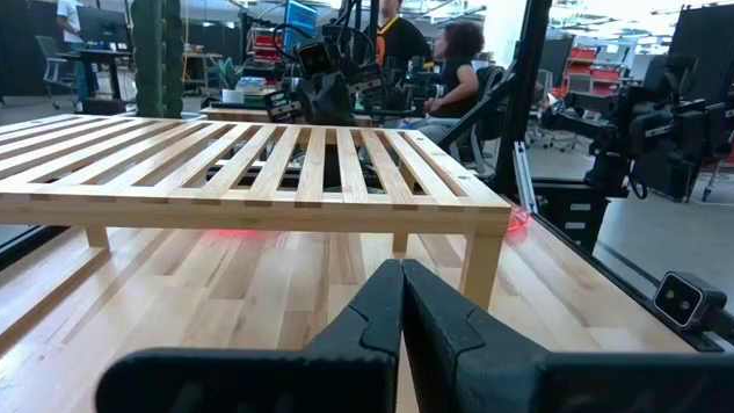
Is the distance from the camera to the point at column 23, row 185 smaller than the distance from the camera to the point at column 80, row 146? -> Yep.
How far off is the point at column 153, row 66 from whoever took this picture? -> 568 millimetres.
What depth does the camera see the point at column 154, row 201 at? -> 209 millimetres.
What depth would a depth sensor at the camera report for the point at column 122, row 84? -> 5203 millimetres.
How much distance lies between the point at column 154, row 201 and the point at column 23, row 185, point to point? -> 79 millimetres.
